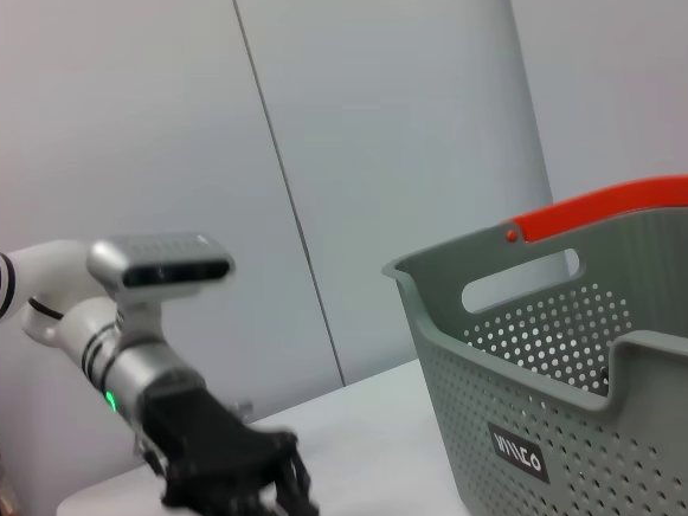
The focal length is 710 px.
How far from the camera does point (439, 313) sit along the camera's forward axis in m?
0.573

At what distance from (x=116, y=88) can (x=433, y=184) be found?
1.322 feet

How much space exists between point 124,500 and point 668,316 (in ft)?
1.819

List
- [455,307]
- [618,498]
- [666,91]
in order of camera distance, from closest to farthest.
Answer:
[618,498]
[455,307]
[666,91]

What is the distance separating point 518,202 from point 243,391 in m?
0.442

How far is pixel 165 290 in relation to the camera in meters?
0.541

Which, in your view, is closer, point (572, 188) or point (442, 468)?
point (442, 468)

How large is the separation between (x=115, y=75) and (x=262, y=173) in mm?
194

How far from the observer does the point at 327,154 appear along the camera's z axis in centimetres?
88.4

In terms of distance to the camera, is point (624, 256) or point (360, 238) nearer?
point (624, 256)

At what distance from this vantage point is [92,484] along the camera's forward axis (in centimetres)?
82.6

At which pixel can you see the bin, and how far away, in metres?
[580,406], 0.317 metres

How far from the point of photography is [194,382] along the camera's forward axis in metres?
0.531

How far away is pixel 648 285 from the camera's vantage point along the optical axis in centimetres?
61.2

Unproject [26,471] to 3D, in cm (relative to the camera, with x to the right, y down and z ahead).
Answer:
(-35.2, 23.7, 80.7)

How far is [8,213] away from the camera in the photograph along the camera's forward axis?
0.779 meters

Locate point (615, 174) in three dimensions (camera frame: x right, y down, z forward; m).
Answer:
(0.313, -0.096, 0.830)

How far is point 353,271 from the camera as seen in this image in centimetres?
91.6
